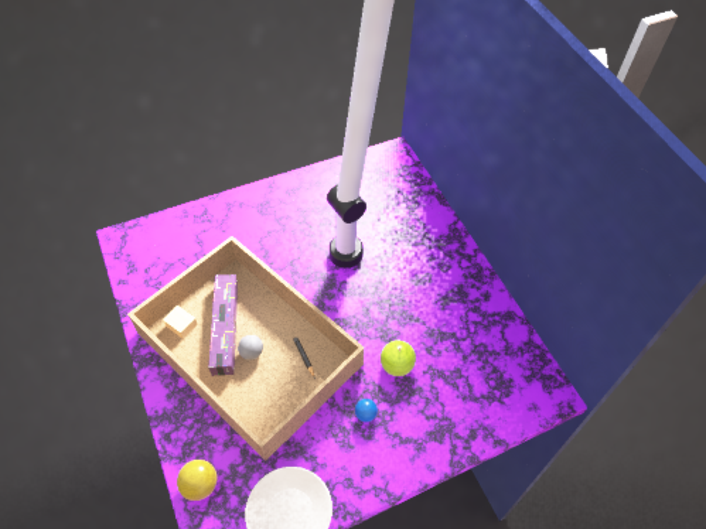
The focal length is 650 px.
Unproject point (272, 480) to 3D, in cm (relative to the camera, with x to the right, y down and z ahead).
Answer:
(-14.0, 37.7, 115.2)

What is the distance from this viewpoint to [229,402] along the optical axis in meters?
1.25

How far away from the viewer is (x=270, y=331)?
1.33 metres

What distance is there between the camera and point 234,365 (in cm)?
128.3

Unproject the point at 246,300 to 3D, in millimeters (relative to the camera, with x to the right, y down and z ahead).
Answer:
(-222, 75, 1371)

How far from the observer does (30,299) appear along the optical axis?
2.40m

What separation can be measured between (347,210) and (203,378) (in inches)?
16.88

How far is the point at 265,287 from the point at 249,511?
1.501ft

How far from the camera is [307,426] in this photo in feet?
4.02

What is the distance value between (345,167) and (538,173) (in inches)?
13.69

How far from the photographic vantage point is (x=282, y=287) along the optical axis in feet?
4.36

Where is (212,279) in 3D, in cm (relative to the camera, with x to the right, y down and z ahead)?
(-29.9, 3.1, 140.0)

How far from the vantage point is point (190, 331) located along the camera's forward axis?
4.354 ft

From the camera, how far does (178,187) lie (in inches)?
106.62

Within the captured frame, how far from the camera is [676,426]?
2.15 m
